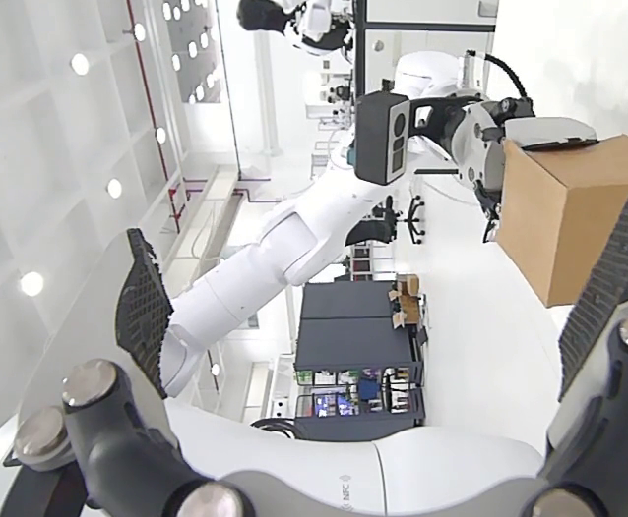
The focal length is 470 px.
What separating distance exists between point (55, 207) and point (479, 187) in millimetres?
5749

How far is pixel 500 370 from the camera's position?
9.154 ft

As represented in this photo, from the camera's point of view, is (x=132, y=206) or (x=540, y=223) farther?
(x=132, y=206)

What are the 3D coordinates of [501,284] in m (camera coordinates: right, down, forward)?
(1.110, 0.172, 2.775)

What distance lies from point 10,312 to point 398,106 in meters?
5.498

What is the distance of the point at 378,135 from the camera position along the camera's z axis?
1.133 ft

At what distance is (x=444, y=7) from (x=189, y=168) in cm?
714.3

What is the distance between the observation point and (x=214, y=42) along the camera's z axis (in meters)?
6.699

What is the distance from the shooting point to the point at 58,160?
5387mm

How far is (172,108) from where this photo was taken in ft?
23.396

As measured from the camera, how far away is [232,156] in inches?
290.58

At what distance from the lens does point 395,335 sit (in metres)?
5.080

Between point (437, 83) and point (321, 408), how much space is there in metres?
5.059

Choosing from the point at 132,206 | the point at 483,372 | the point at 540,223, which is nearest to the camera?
the point at 540,223

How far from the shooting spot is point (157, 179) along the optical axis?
23.727 feet

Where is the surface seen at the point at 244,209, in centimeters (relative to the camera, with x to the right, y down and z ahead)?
(-108.5, -74.4, 742.4)

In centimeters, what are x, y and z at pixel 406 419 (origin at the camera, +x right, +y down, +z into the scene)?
(89.9, 163.1, 488.8)

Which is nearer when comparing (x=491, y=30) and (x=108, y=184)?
(x=491, y=30)

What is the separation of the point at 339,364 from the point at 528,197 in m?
4.992

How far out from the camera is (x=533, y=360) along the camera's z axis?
2302mm

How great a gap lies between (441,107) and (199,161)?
750.8cm

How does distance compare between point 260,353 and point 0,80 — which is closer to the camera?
point 0,80

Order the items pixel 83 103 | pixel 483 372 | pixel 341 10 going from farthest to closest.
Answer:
pixel 83 103
pixel 483 372
pixel 341 10
